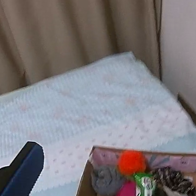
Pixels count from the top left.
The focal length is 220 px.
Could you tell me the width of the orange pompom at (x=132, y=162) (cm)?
The orange pompom at (x=132, y=162): about 7.3 centimeters.
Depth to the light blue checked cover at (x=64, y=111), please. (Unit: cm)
Around 83.6 centimeters.
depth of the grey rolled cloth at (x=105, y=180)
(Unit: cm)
About 51.4 centimeters from the camera.
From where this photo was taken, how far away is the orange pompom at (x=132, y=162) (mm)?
513 millimeters or so.
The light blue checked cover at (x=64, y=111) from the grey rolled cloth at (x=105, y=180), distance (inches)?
Roughly 15.9 inches in a straight line.
